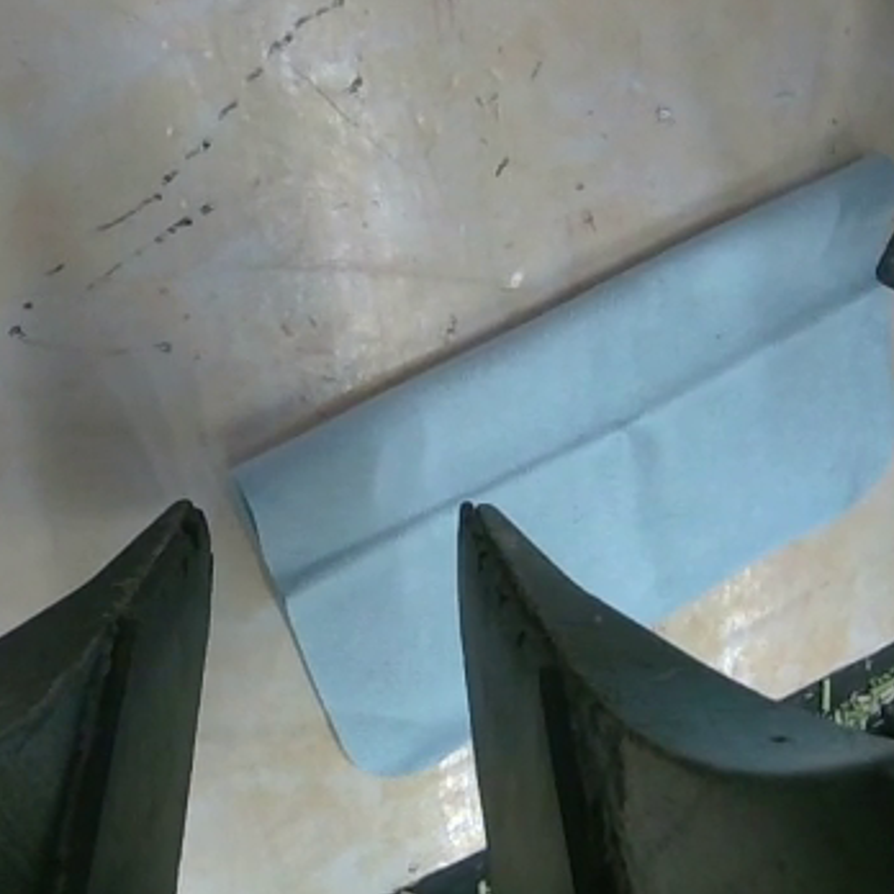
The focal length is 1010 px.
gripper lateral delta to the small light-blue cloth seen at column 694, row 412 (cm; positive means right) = 6.8
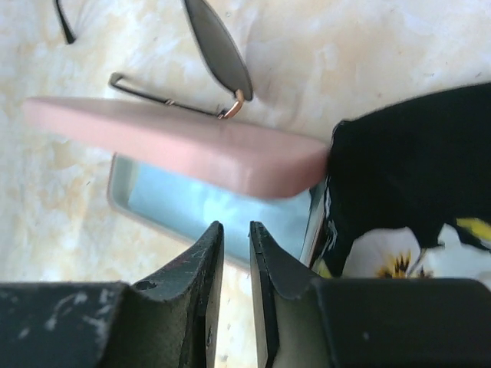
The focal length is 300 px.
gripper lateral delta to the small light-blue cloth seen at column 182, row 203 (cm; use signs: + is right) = -3.9
